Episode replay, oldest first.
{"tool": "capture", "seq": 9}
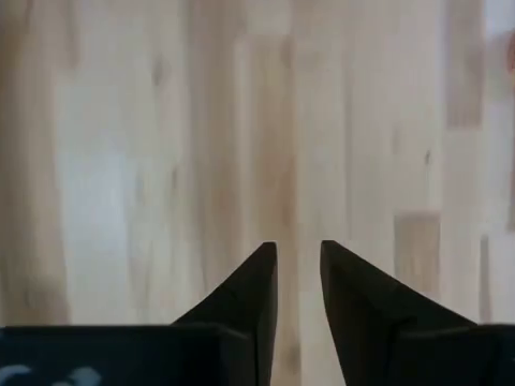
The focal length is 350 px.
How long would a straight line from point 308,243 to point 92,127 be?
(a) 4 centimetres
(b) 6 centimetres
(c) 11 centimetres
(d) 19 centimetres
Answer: d
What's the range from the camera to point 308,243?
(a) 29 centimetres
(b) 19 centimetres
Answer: a
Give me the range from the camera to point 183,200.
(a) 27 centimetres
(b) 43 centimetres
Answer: a
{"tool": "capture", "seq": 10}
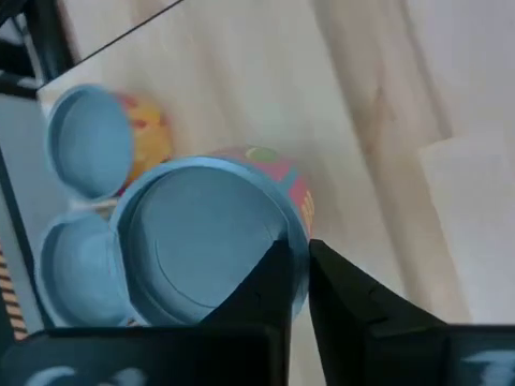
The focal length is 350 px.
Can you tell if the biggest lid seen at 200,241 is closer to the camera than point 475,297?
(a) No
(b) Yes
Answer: b
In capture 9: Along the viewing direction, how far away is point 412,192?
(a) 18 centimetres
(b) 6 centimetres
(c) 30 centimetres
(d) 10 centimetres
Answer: c
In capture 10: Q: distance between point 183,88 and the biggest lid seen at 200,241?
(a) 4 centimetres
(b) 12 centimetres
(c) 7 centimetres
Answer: b
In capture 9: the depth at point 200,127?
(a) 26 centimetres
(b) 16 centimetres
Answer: a
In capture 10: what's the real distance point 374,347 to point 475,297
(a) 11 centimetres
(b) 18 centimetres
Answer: b
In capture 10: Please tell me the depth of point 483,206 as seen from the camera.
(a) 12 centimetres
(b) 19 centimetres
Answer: b
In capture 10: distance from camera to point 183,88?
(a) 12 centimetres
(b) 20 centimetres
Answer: b
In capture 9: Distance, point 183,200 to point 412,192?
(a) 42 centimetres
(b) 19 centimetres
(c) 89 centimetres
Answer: b
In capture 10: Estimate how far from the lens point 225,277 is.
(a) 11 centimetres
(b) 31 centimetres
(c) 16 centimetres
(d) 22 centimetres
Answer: a
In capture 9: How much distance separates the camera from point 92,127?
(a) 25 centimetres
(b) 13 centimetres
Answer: a
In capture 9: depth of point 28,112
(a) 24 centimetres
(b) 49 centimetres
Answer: a
